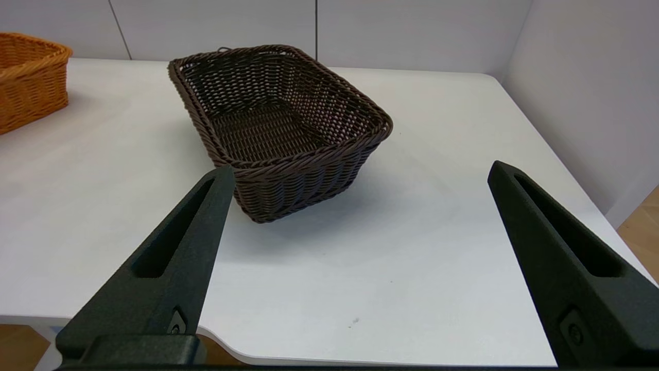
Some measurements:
1. How far away does the spot at pixel (230, 87) sit from the point where this was shot? (Unit: inches)
20.9 in.
2. Out of the spot at pixel (250, 121) and the spot at pixel (482, 263), which is closer in?
The spot at pixel (482, 263).
3. What's the distance to the spot at pixel (216, 81) from the camera position? (Unit: inches)
20.2 in.
4. Taking depth into account, what's the distance between the spot at pixel (230, 87) and the spot at pixel (489, 260)? (Unit: inches)
17.4 in.
5. Which one is closer up, the spot at pixel (489, 260) or the spot at pixel (399, 331)?
The spot at pixel (399, 331).
6. camera to the spot at pixel (159, 102) distance pls
(Unit: inches)
23.5 in.
